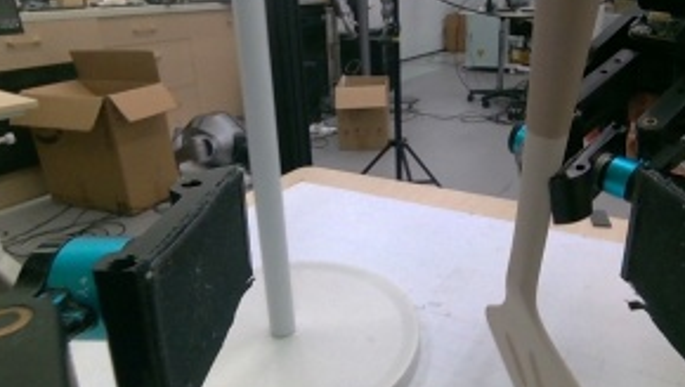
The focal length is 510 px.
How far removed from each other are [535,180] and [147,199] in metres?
2.304

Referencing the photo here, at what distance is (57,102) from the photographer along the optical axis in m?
2.139

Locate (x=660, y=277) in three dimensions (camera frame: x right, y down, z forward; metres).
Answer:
(0.056, 0.015, 0.085)

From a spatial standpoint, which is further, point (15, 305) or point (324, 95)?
point (324, 95)

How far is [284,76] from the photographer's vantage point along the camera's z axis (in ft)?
4.836

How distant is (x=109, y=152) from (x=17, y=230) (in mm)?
481

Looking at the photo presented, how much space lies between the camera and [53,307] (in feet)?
0.224

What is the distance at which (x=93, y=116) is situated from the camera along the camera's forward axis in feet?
6.821

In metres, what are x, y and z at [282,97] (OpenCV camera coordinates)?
(-0.170, -0.278, 1.497)

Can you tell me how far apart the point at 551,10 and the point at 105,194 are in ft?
7.799

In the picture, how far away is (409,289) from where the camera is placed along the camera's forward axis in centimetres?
45.5

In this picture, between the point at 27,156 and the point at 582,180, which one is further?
the point at 27,156

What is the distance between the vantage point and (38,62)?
2398 mm

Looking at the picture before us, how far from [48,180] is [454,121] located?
90.53 inches

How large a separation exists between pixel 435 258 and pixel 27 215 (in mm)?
2305

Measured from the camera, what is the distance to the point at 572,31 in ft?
0.496

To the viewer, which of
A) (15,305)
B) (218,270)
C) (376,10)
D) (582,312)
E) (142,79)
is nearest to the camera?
(15,305)

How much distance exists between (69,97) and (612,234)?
213.6 centimetres

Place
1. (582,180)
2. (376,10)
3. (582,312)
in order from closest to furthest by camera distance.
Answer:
(582,180) → (582,312) → (376,10)

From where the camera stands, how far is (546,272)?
0.464 metres

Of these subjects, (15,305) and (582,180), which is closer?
(15,305)

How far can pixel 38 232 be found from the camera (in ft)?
7.073

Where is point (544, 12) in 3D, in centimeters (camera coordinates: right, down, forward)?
(6.3, -5.7, 15.3)
